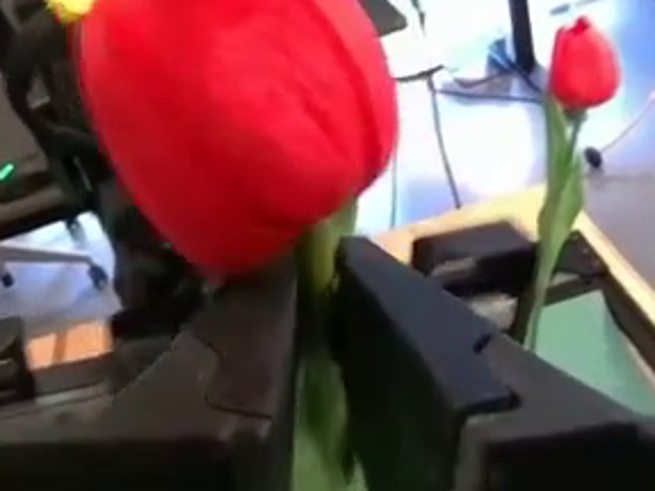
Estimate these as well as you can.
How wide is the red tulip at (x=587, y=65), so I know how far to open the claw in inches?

1.3 inches, roughly.

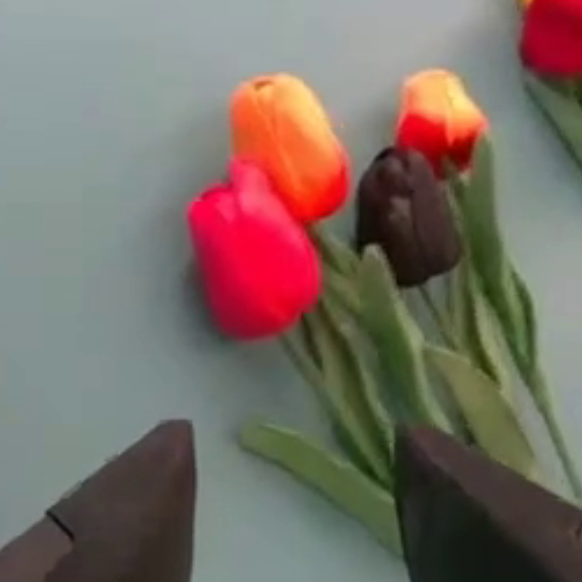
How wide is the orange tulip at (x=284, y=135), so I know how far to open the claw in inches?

1.0 inches, roughly.

